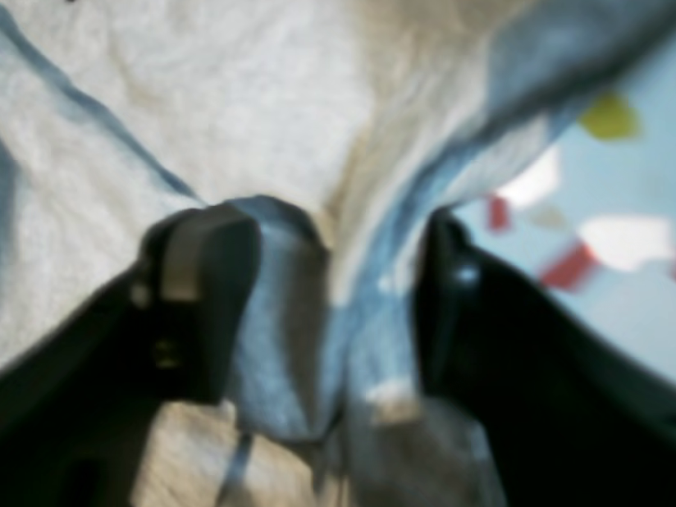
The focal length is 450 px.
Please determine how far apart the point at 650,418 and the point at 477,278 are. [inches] approximately 1.4 inches
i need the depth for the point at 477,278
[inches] approximately 3.3 inches
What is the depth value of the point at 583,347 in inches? approximately 2.6 inches
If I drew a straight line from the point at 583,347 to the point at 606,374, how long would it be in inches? approximately 0.2 inches
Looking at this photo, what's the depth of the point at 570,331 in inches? approximately 2.8 inches
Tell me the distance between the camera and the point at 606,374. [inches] approximately 2.4 inches
